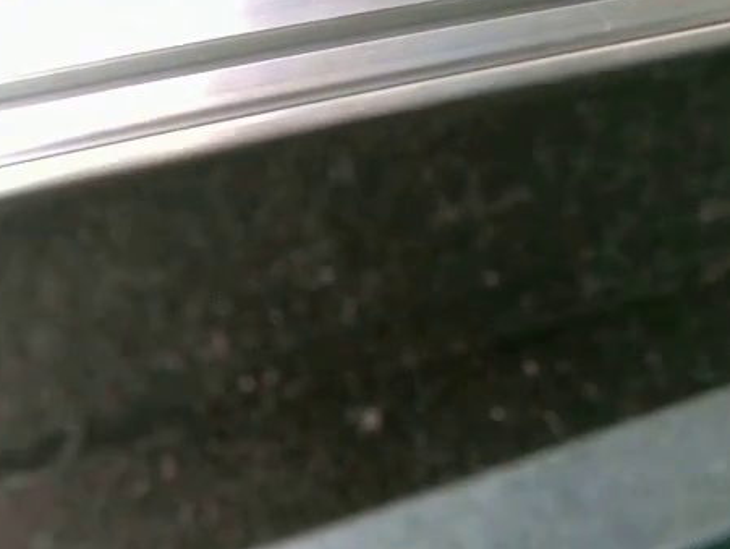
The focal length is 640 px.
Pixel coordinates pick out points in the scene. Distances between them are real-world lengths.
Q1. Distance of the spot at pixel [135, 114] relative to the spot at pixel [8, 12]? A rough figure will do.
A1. 5 centimetres

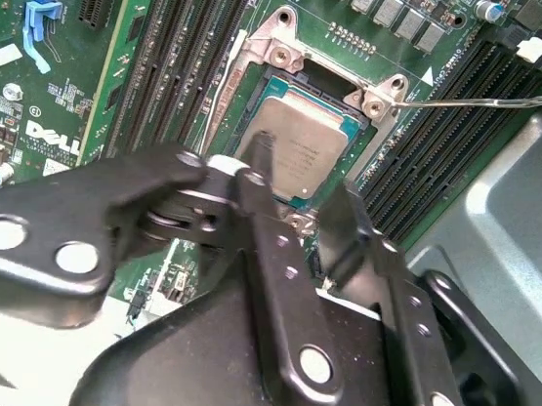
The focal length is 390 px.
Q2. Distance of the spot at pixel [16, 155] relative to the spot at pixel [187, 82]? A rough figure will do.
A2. 10 centimetres

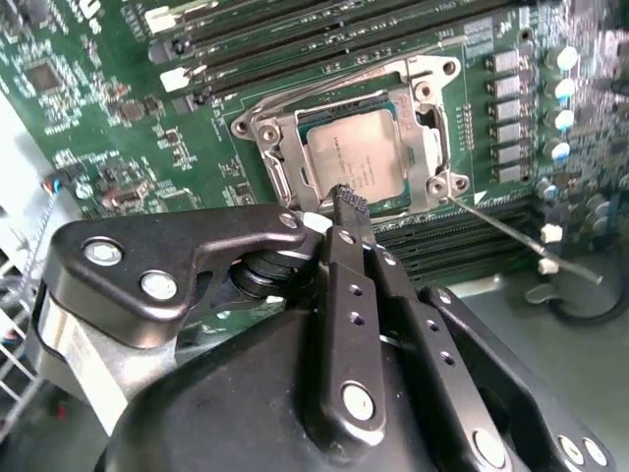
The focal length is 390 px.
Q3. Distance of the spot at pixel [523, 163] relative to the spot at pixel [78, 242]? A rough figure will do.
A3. 19 centimetres

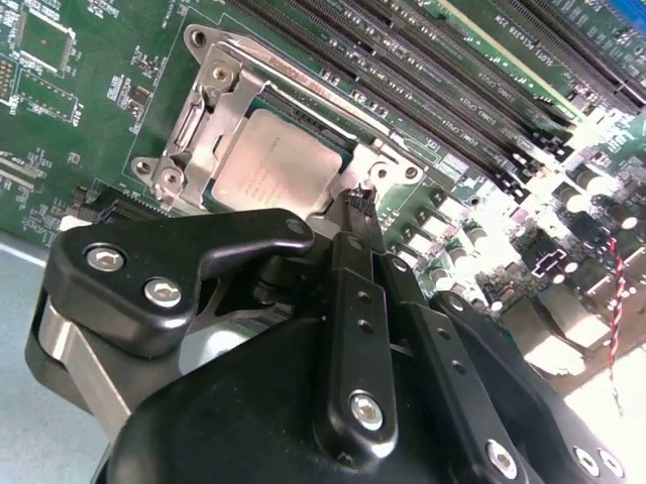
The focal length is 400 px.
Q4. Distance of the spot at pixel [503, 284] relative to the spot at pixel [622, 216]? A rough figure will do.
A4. 6 centimetres

